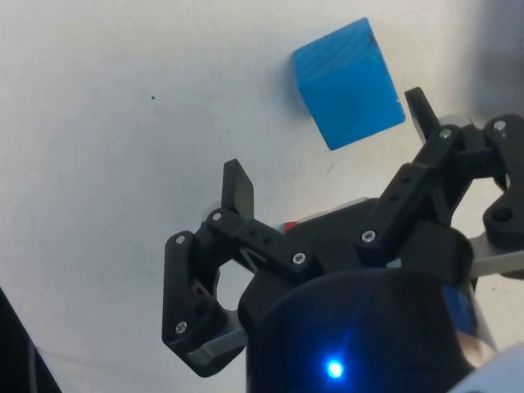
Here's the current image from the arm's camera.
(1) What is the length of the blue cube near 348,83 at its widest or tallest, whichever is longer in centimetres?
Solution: 6.7 cm
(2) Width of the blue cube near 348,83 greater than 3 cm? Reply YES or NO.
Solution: YES
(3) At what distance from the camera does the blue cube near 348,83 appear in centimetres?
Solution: 27.7 cm
